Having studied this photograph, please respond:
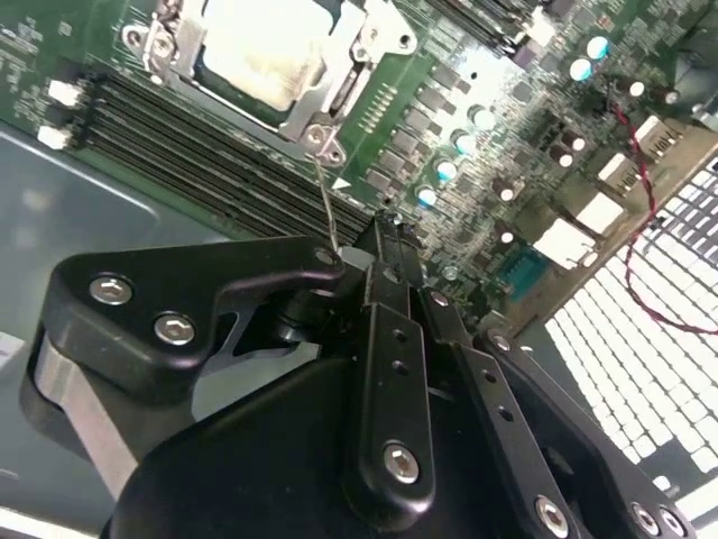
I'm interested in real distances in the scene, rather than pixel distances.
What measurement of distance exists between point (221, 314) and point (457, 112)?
14.4cm

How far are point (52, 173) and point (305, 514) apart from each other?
203mm

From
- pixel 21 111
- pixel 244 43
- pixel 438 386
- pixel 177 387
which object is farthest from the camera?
pixel 21 111

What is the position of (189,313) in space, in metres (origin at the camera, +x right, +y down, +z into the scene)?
(-0.028, 0.008, 0.073)

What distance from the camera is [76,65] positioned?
0.171 meters

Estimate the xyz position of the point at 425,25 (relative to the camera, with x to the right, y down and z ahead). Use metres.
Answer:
(0.027, -0.096, 0.175)

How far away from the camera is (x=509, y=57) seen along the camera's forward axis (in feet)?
0.543

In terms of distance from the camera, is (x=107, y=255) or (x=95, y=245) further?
(x=95, y=245)

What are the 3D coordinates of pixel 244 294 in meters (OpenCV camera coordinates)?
(-0.023, 0.005, 0.089)

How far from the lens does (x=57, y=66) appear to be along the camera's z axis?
0.169 meters

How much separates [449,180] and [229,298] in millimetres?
146

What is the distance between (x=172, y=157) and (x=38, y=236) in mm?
76

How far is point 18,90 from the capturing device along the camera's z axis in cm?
18.9

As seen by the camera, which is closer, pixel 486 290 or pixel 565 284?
pixel 565 284

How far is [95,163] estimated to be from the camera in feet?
0.664

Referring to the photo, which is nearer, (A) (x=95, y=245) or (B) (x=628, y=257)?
(B) (x=628, y=257)

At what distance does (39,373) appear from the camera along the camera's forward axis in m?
0.073

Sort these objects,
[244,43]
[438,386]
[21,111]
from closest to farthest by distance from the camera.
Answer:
[438,386] < [244,43] < [21,111]

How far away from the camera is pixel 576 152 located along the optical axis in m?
0.190

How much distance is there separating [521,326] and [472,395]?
14.1 cm

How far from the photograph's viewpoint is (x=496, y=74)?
7.25 inches

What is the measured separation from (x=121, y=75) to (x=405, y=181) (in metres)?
0.129

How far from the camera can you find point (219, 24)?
16.9 centimetres
